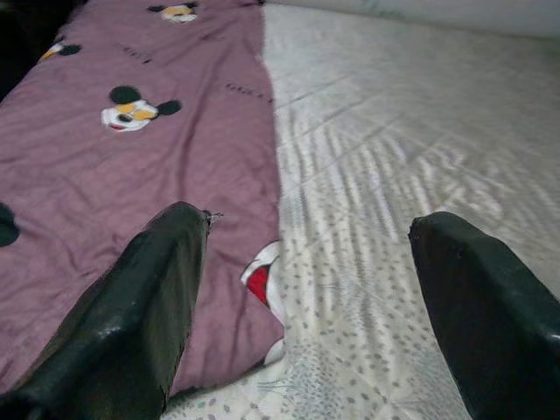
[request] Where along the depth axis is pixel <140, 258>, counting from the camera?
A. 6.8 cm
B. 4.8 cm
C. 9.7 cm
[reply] A
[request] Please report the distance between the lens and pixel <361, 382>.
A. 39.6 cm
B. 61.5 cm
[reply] A
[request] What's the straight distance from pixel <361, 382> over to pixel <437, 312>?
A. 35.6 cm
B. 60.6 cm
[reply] A
